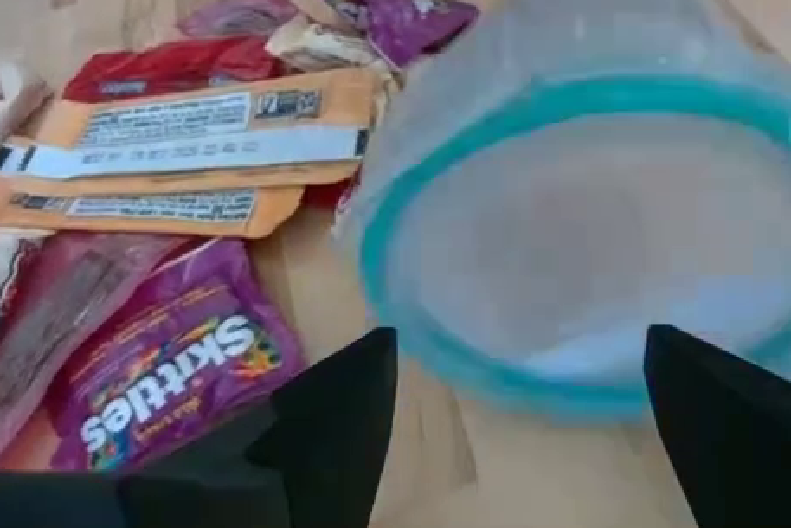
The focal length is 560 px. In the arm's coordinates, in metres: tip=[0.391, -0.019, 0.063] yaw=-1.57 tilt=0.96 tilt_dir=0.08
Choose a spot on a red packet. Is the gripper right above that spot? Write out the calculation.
Red packet: at (165, 70)
Where the gripper would land: (529, 449)
Gap right in the image ≈ -0.157 m
Gap up in the image ≈ 0.169 m
Image right, in the arm's axes = (cos(yaw), sin(yaw)) = (cos(-1.57), sin(-1.57)) = (0.001, -1.000)
Image up, in the arm's axes = (-sin(yaw), cos(yaw)) = (1.000, 0.001)
Move = gap right × image right + gap up × image up = -0.157 × (0.001, -1.000) + 0.169 × (1.000, 0.001) = (0.169, 0.157) m
Goal = tip + move = (0.391, -0.019) + (0.169, 0.157) = (0.560, 0.138) m
Length of the move = √(0.169² + 0.157²) = 0.231 m
Lined up (within 0.02 m)? 0.231 ≥ 0.02, so no
